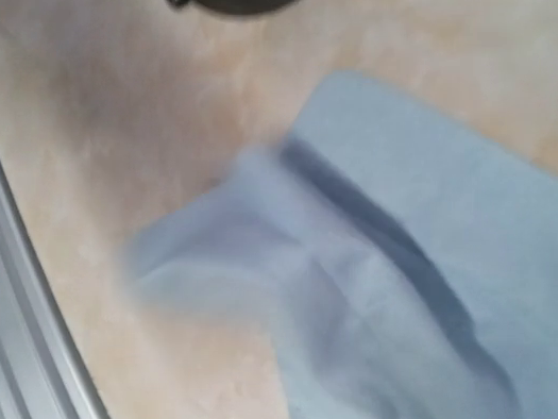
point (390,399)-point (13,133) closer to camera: Point (390,399)
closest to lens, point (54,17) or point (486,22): Point (486,22)
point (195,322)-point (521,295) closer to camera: Point (521,295)
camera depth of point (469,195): 151 mm
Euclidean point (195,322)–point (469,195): 104 mm
